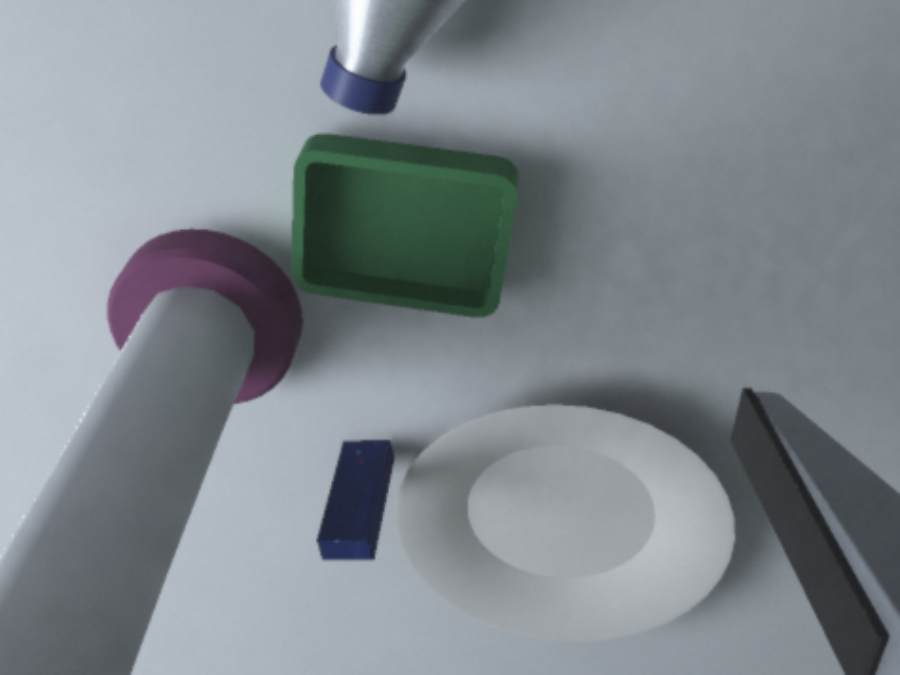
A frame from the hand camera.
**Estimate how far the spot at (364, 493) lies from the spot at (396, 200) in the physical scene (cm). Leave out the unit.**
14.6

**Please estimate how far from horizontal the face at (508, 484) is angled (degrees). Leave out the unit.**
0

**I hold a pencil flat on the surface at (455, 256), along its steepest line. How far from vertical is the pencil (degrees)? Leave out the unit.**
90

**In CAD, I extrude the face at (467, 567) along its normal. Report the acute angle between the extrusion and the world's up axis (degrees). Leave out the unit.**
21

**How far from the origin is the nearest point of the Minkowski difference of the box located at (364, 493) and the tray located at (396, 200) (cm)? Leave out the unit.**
9.4

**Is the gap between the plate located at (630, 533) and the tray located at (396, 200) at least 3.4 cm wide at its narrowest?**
yep

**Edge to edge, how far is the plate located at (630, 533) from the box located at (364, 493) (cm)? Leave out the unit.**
0.5

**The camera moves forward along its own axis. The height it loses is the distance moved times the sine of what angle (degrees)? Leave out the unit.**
53

